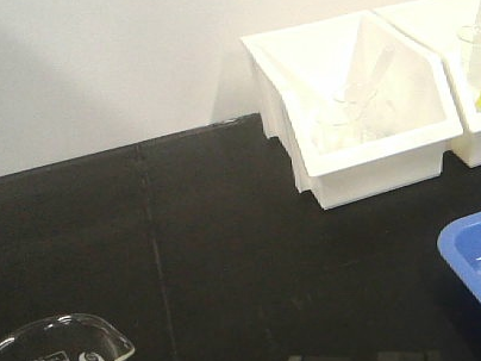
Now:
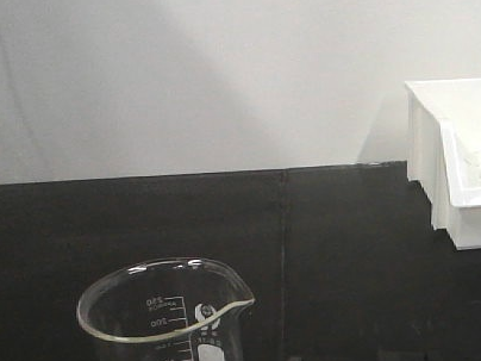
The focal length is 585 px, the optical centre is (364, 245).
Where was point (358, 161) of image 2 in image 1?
[213, 120]
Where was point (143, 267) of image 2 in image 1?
[12, 337]
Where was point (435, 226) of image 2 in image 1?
[299, 189]
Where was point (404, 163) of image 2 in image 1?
[259, 117]
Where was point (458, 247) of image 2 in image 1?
[325, 207]
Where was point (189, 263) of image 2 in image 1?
[60, 320]
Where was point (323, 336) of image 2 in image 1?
[212, 333]
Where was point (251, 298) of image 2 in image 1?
[131, 348]
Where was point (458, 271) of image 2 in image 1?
[327, 233]
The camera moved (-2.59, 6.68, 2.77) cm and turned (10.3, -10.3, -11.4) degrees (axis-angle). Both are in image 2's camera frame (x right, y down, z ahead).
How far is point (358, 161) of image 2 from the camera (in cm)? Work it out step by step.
Match in image 1: (213, 120)
Lens distortion: small
Corrected for the turn = (213, 120) rotated by (-10.3, 10.3, 11.4) degrees = (339, 213)
Disparity in y = 213 - 161 = 52 px
Pixels from centre = 213 - 245 = -32 px
Depth = (focal length × move down - pixels from centre × move ahead) / disparity = (585 × 6.68 - (-32) × 2.77) / 52 = (3907.8 - (-88.64)) / 52 = 3996.44 / 52 = 76.9 cm
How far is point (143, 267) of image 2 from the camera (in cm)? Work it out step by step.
Match in image 1: (12, 337)
Lens distortion: small
Corrected for the turn = (12, 337) rotated by (-10.3, 10.3, 11.4) degrees = (113, 376)
Disparity in y = 376 - 267 = 109 px
Pixels from centre = 376 - 245 = 131 px
Depth = (focal length × move down - pixels from centre × move ahead) / disparity = (585 × 6.68 - 131 × 2.77) / 109 = (3907.8 - 362.87) / 109 = 3544.93 / 109 = 32.5 cm
